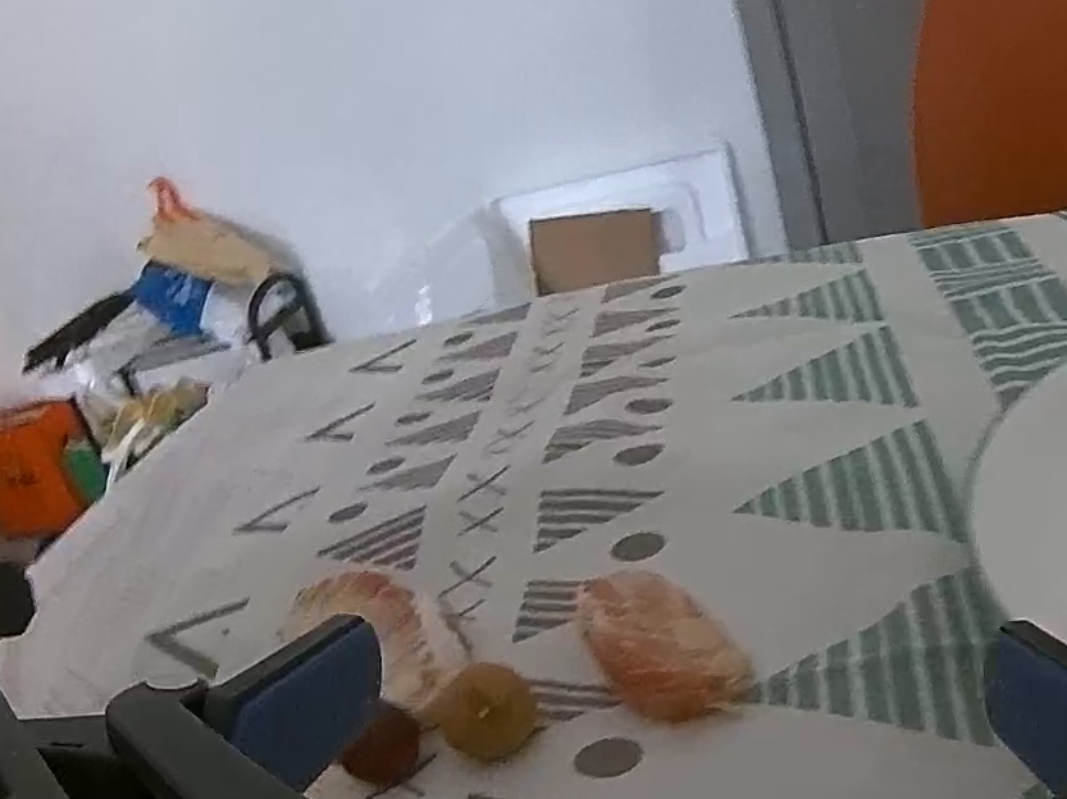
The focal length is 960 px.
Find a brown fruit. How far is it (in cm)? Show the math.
Position in the image: (489, 715)
Edge pixels: (452, 678), (521, 747)
Span in the image = √((521 - 452)² + (747 - 678)²) = 98 px
Actual span ≈ 2.7 cm
Depth = focal length · actual span / span in the image = 960 · 2.7 / 98 = 26.4 cm
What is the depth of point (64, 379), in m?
1.879
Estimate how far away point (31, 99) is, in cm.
180.4
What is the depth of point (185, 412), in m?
1.841
